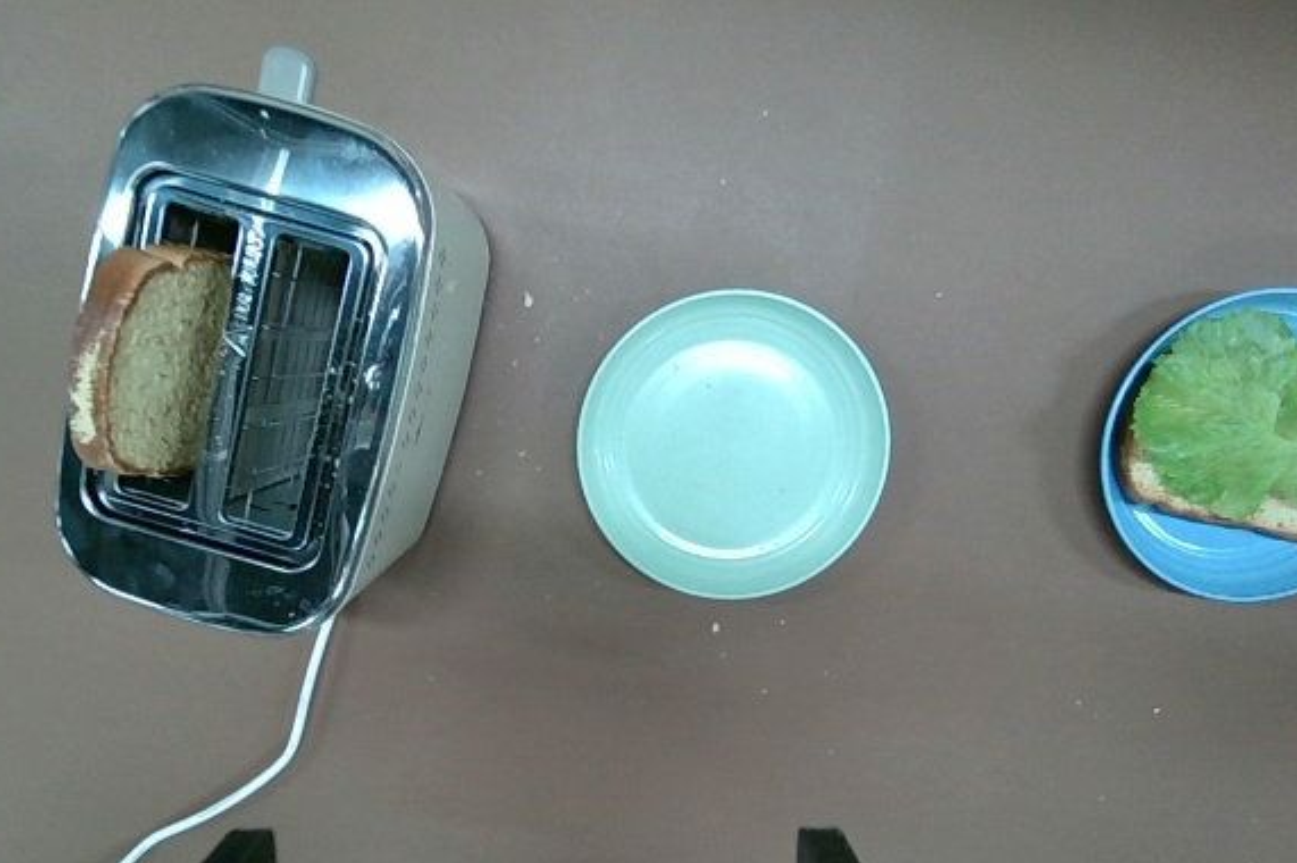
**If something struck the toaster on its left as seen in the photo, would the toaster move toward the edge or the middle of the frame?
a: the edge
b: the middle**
b

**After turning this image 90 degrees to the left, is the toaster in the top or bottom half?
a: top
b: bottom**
b

